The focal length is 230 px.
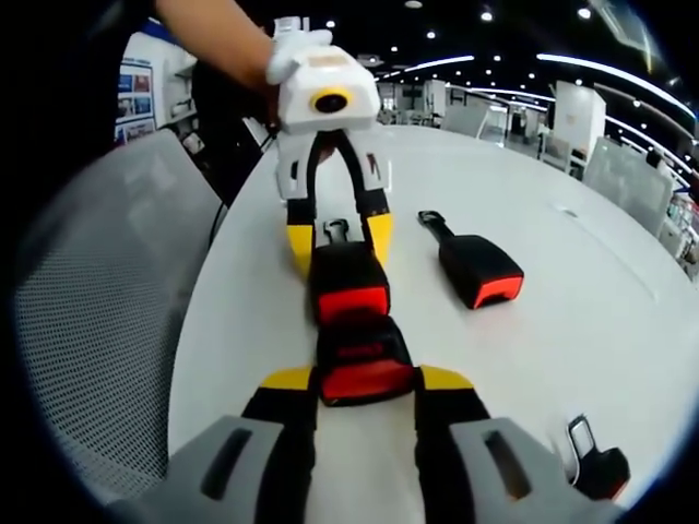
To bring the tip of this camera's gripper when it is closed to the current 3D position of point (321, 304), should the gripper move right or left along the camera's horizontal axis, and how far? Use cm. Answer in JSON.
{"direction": "left", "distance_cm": 2.5}

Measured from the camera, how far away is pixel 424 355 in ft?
0.435

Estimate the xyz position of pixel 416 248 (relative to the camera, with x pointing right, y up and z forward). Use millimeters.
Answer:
(59, 20, 223)

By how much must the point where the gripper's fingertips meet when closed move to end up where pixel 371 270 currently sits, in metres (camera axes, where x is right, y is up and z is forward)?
(0.005, 0.060, 0.024)

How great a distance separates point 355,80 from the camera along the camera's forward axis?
0.106 metres

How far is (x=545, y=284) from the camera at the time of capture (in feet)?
0.562

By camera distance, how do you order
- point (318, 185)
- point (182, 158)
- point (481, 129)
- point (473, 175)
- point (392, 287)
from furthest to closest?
point (481, 129) → point (473, 175) → point (318, 185) → point (182, 158) → point (392, 287)

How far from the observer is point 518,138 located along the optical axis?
3991 mm

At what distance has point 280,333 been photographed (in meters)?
0.150

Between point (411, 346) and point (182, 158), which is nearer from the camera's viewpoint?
point (411, 346)

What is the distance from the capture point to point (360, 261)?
0.523 feet

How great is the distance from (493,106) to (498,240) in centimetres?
649.9

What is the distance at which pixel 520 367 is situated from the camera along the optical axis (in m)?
0.114

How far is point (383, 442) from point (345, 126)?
0.205m

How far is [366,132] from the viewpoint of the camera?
0.163 meters

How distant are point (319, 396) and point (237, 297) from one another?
4.75 inches

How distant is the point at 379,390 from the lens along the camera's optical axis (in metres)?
0.098

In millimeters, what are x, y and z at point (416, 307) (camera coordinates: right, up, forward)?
(43, -29, 164)

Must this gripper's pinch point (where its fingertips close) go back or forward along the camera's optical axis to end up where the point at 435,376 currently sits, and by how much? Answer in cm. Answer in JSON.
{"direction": "back", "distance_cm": 3.3}

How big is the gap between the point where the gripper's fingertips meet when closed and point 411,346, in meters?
0.035

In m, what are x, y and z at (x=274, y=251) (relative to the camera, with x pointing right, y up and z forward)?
(-0.086, 0.017, 0.229)

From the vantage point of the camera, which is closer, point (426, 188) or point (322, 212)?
point (322, 212)

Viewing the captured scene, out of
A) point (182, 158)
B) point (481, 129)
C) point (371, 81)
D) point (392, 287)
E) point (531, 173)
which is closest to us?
point (371, 81)

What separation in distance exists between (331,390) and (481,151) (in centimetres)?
92.3

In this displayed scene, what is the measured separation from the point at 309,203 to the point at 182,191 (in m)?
0.235

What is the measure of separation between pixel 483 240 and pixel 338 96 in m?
0.163

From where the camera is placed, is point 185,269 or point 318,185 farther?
point 318,185
